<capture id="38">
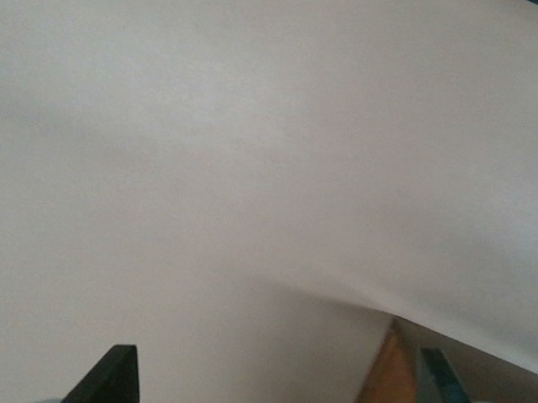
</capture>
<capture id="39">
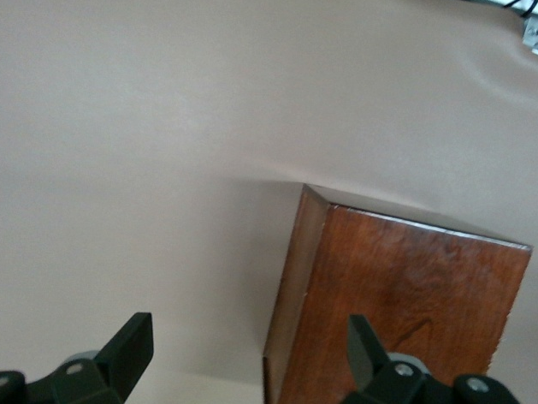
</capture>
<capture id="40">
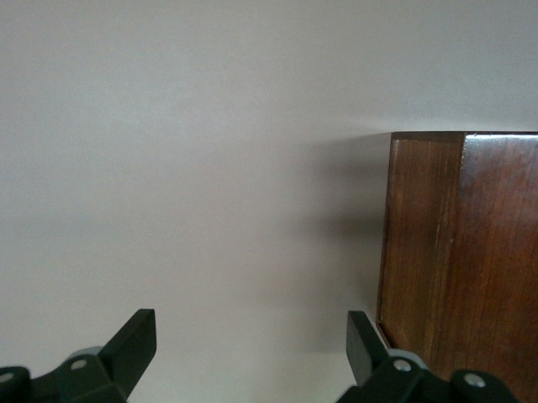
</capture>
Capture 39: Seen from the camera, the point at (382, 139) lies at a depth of 0.578m.
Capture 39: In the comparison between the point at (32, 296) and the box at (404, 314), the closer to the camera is the box at (404, 314).
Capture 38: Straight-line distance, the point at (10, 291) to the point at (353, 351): 0.386m.
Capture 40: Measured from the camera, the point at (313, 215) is 0.557m away.
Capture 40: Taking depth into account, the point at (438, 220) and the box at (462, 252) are 0.044m apart.
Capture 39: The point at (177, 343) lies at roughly 0.626m from the camera.
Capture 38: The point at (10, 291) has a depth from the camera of 0.550m.
